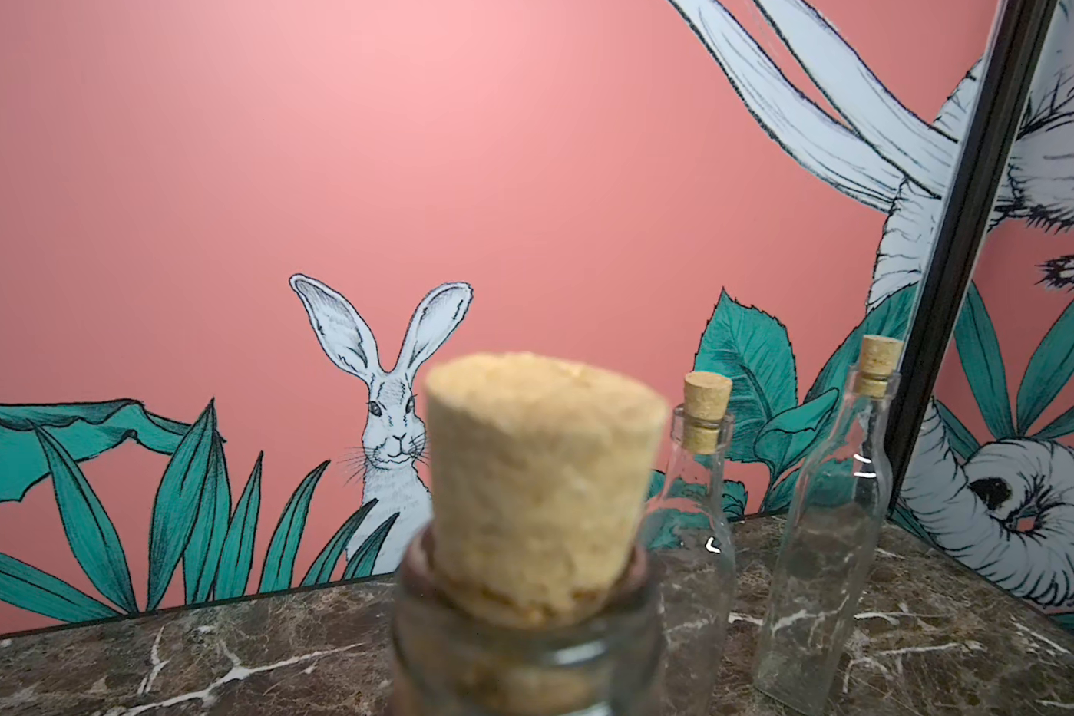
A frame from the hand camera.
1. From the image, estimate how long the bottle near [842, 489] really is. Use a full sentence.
The estimate for the length of the bottle near [842, 489] is 27.2 cm.
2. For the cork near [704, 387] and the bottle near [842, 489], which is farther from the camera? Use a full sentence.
When the cork near [704, 387] and the bottle near [842, 489] are compared by camera distance, the farther is the bottle.
